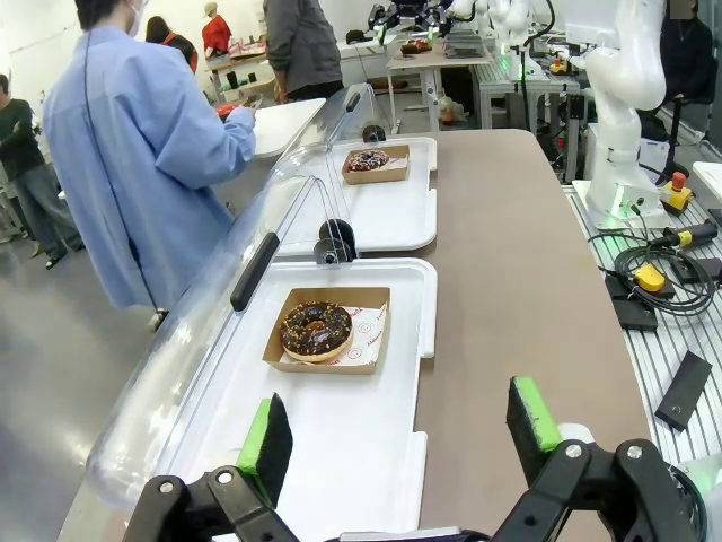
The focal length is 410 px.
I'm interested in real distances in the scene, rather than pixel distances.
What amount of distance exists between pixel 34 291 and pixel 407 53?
3.306m

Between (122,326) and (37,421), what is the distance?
2.508 ft

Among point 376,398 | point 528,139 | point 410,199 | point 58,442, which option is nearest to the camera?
point 376,398

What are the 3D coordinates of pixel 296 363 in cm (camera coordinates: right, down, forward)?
(-7.6, 10.2, 47.5)

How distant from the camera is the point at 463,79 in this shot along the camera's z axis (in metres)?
2.977

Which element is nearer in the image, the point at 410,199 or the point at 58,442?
the point at 410,199

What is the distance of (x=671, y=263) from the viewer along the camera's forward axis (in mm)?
701

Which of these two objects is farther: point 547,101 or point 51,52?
point 51,52

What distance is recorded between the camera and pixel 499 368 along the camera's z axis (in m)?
0.454

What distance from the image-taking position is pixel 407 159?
2.944ft

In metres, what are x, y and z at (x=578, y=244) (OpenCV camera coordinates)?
(0.353, -0.053, 0.599)

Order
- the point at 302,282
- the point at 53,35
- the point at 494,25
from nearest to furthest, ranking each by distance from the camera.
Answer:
the point at 302,282, the point at 494,25, the point at 53,35

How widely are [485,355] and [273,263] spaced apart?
0.360 m

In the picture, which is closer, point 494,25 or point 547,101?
point 494,25

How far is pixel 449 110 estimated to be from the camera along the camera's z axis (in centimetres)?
279.0

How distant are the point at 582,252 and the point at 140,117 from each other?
2.571 feet

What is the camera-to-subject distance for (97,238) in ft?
2.422

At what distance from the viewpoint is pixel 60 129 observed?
0.594m

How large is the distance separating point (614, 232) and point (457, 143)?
43.6 centimetres

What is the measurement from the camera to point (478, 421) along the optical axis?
1.334 ft

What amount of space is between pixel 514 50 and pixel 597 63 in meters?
1.744

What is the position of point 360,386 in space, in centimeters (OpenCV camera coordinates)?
(0.0, 12.6, 46.1)

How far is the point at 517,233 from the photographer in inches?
25.48
